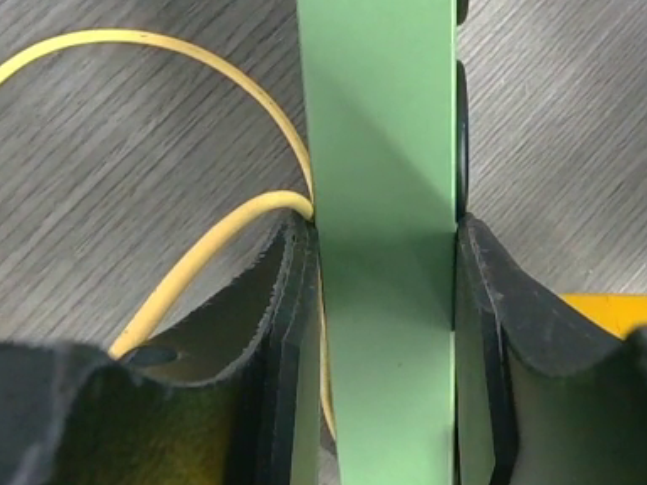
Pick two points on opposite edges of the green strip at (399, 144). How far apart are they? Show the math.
Actual size ≈ 2.6 cm
Opposite edges: (310, 144), (452, 144)
Size in the image = 452 - 310 = 142 px
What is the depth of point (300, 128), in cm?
19.2
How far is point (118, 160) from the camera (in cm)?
17.4
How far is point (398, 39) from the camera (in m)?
0.114
